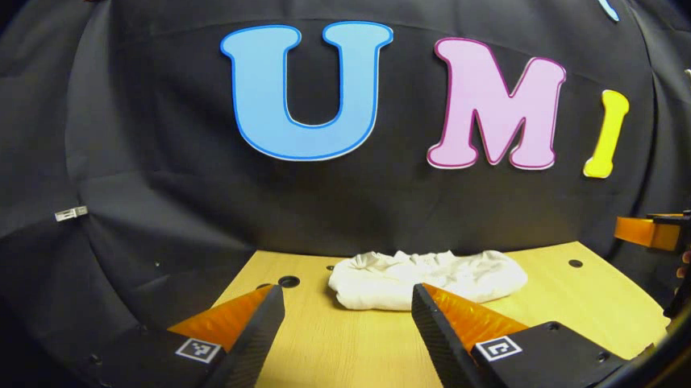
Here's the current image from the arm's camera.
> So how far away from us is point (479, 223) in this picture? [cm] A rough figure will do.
58
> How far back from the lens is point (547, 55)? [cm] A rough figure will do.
36
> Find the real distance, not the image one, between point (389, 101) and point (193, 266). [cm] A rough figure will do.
72
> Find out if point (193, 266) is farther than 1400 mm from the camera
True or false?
False.
